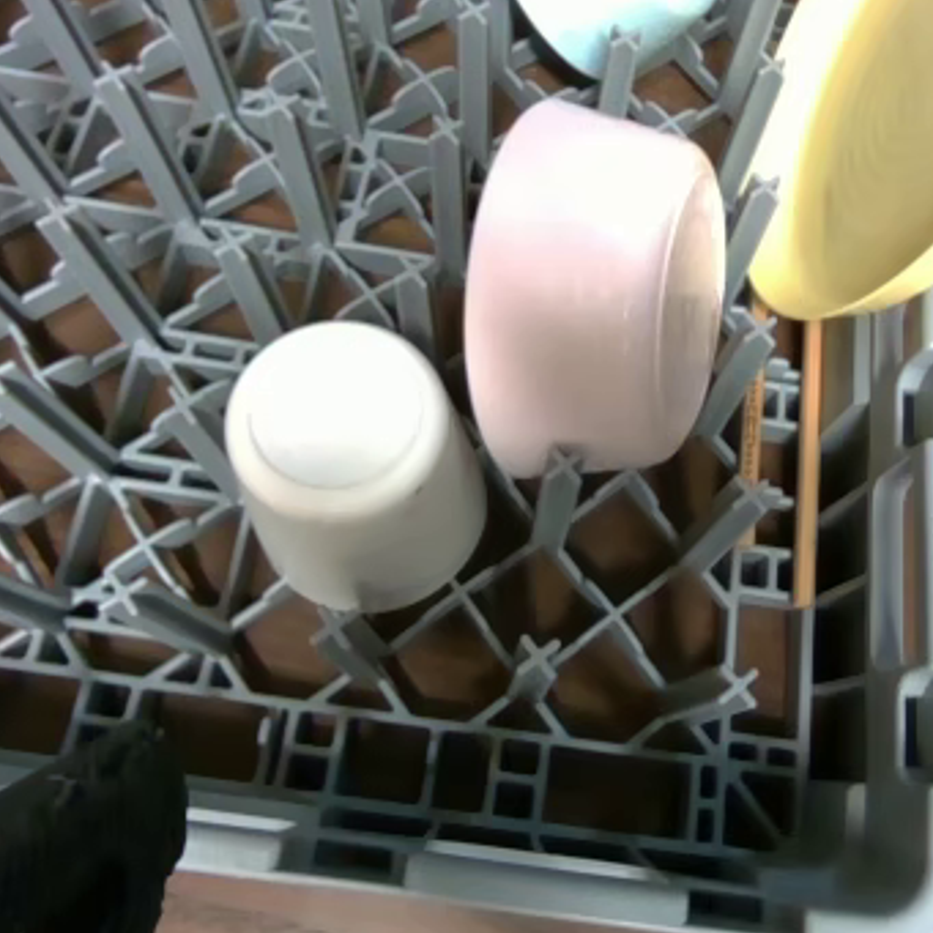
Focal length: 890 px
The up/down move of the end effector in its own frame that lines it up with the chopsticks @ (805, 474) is 8.5 cm down.
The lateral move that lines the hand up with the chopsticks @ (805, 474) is 8.3 cm right.
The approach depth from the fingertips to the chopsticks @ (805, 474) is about 22.7 cm.
